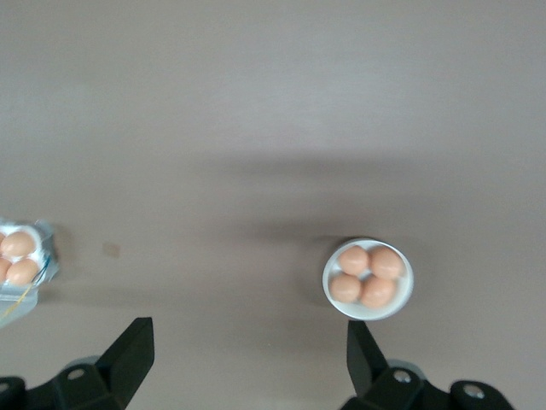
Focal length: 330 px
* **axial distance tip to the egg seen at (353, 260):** 27.5 cm
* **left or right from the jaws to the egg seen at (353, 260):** right
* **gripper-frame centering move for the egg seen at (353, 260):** right 11.9 cm, down 4.5 cm
